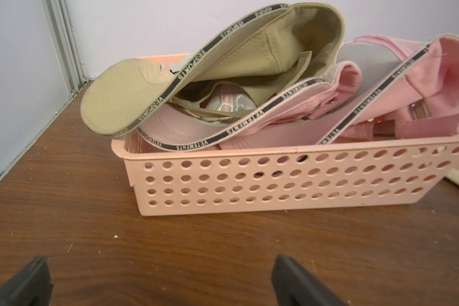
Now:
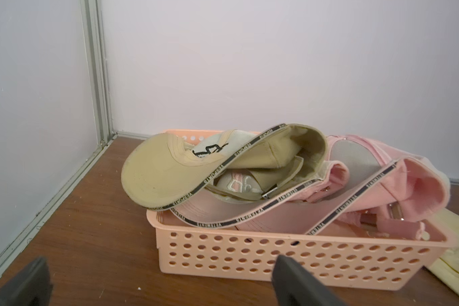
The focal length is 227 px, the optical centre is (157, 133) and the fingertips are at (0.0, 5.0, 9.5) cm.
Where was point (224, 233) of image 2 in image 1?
[213, 155]
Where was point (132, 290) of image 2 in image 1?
[107, 239]
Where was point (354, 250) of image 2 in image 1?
[375, 158]
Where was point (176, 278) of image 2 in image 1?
[159, 220]
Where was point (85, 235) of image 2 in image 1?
[51, 187]
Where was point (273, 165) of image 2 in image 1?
[271, 69]
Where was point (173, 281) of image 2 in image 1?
[156, 224]
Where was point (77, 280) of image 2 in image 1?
[41, 237]
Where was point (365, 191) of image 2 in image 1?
[391, 83]
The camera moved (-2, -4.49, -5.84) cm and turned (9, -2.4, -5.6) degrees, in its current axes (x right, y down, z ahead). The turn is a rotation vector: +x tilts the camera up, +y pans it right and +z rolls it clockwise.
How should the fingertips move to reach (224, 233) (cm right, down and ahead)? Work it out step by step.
In image 1: (213, 155)
Lens distortion: small, but non-square pixels can throw off triangulation
Estimated depth ≈ 22.1 cm
Right of the camera ≈ 6.5 cm
Down from the camera ≈ 9.1 cm
From the fingertips = (right, down, depth) − fingertips = (6.5, 9.1, 22.1) − (0.0, 5.0, 9.5) = (6.5, 4.1, 12.6) cm
Between the fingers? no
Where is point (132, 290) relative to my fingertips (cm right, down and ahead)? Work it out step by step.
In image 1: (107, 239)
Lens distortion: small
With the camera's turn undone = (107, 239) rotated by (-9, 2.4, 5.6) degrees = (100, 279)
Shift in x = 100 − 132 = -32 px
Pixels from centre = 100 − 157 = -57 px
Depth = (focal length × move right − pixels from centre × move ahead) / shift = (227 × (-2) − (-57) × (-5.84)) / (-32) = (-454 − 332.88) / (-32) = -786.88 / (-32) = 24.6 cm
Right of the camera ≈ -2.7 cm
Down from the camera ≈ 15.8 cm
From the fingertips = (right, down, depth) − fingertips = (-2.7, 15.8, 24.6) − (0.0, 5.0, 9.5) = (-2.7, 10.8, 15.1) cm
Between the fingers? no
